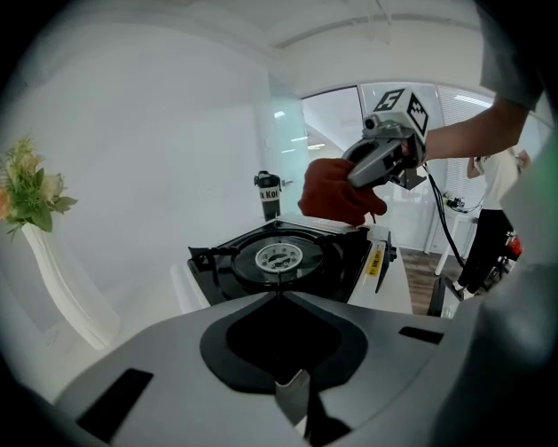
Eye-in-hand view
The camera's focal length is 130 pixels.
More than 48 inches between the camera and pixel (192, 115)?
no
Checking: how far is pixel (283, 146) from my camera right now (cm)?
It's 143.9 centimetres away.
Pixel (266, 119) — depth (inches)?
Looks like 46.7 inches.
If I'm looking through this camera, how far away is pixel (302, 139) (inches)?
Depth: 67.8 inches.
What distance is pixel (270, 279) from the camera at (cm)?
I'd say 14.4 centimetres.
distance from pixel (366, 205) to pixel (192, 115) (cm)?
Just about 112.6 centimetres.
